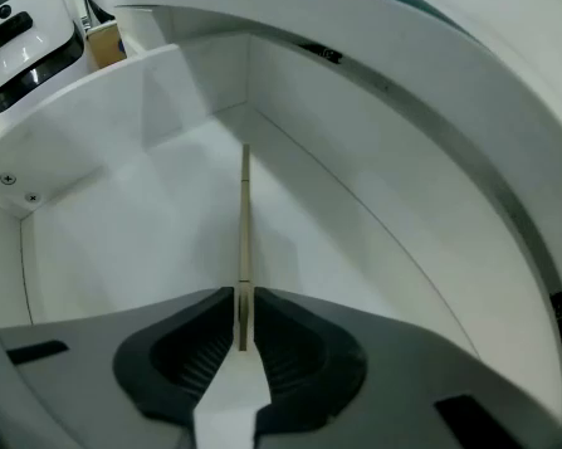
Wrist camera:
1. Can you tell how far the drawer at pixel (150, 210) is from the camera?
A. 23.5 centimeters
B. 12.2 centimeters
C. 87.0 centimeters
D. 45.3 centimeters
B.
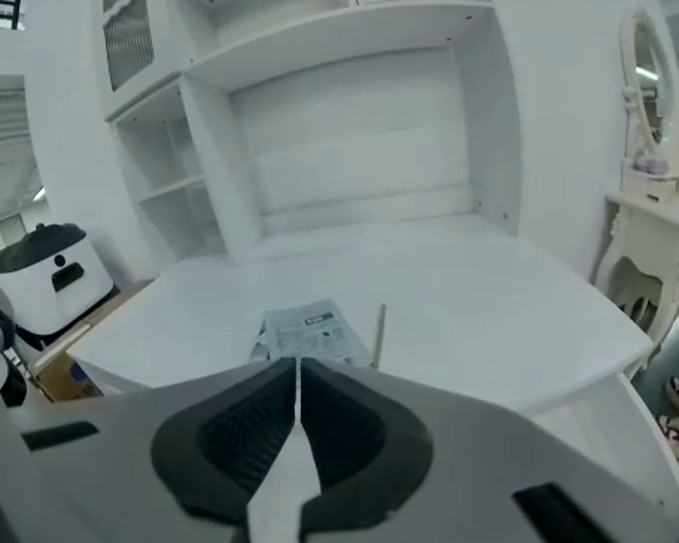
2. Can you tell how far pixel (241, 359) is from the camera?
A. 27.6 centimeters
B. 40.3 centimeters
A.
